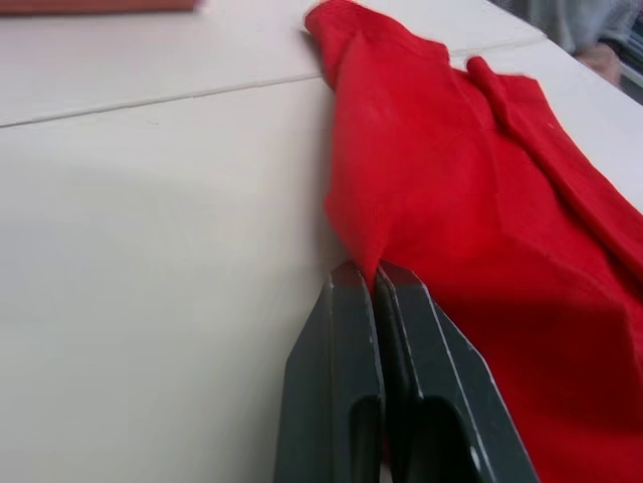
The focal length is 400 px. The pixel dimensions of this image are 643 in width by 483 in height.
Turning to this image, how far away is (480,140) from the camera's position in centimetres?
18.2

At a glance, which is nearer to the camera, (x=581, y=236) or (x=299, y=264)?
(x=299, y=264)

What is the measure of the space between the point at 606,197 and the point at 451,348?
0.552 feet

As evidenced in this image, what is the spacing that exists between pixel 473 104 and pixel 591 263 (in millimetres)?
101

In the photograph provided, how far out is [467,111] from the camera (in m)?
0.196

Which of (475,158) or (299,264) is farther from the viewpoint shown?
(475,158)

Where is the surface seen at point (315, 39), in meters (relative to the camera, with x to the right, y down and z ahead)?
(-0.003, -0.126, 0.248)

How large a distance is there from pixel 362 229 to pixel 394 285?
20 millimetres

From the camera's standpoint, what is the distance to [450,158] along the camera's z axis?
0.156m

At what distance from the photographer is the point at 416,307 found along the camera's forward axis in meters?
0.068

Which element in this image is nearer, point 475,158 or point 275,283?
point 275,283

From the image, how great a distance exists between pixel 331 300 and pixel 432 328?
0.018 metres

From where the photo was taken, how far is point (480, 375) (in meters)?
0.060

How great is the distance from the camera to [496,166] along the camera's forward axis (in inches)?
6.88

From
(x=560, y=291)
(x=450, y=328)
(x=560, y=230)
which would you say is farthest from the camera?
(x=560, y=230)

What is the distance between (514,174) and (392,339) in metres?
0.144

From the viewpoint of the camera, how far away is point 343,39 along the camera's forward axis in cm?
21.2

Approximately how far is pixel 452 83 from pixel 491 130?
34 mm

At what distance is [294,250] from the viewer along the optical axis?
117 millimetres

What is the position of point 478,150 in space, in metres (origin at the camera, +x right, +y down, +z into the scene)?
(0.070, -0.040, 0.175)

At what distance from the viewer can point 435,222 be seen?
0.114 meters

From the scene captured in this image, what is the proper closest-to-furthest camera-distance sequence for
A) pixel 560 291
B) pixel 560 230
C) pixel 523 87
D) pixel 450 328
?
pixel 450 328 < pixel 560 291 < pixel 560 230 < pixel 523 87

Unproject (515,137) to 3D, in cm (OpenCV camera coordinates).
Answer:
(9.9, -5.3, 20.0)
